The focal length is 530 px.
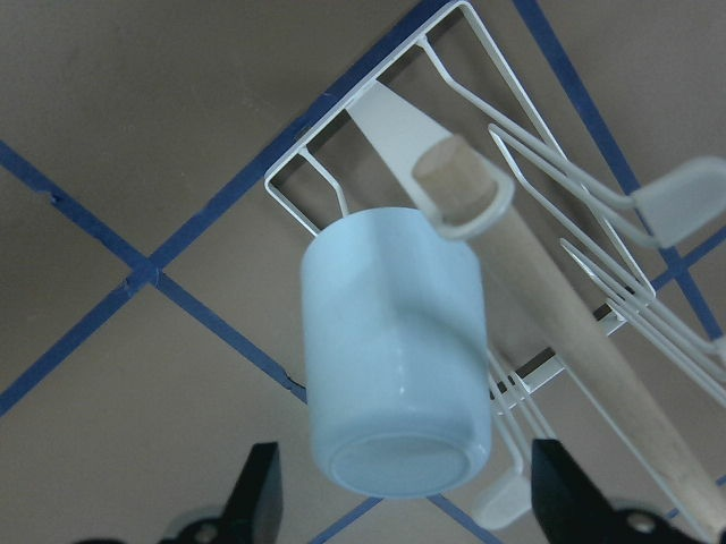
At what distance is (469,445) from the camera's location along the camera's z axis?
16.9cm

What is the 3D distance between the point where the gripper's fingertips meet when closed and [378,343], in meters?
0.04

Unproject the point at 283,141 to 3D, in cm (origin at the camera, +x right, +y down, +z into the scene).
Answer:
(-4.2, -6.7, 27.1)

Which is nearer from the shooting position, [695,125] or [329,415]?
[329,415]

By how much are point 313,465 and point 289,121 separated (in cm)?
23.7

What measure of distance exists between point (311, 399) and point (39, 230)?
18.4cm

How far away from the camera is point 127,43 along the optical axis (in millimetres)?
240

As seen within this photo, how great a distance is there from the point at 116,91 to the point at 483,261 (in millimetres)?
208

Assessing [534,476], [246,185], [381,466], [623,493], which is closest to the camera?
[534,476]

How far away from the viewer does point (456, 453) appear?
0.17 m

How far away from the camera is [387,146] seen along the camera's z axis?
0.570 feet

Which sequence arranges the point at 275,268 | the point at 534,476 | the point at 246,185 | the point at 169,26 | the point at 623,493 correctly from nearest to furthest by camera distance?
the point at 534,476 → the point at 169,26 → the point at 246,185 → the point at 275,268 → the point at 623,493

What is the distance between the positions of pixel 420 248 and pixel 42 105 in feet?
0.63

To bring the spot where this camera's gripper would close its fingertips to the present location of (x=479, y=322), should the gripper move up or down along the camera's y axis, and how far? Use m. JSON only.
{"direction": "up", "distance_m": 0.040}

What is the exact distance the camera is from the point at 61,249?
0.905 ft

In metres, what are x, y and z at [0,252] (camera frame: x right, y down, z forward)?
(-0.188, -0.010, 0.271)

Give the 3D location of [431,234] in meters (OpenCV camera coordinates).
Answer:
(0.024, -0.014, 0.192)

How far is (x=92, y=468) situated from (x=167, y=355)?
101 mm

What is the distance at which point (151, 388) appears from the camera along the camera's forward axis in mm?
322

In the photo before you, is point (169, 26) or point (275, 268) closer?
point (169, 26)

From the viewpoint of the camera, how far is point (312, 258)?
0.21 m

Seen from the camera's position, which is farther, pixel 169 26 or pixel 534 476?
pixel 169 26

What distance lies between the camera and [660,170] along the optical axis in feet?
1.03

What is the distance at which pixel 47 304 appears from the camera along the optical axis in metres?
0.29

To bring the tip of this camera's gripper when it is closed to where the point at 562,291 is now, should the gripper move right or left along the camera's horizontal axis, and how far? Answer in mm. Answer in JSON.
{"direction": "right", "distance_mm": 36}

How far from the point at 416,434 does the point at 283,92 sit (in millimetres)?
180

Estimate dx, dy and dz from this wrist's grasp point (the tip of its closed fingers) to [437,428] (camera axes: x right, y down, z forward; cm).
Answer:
(1.0, -0.9, 0.2)
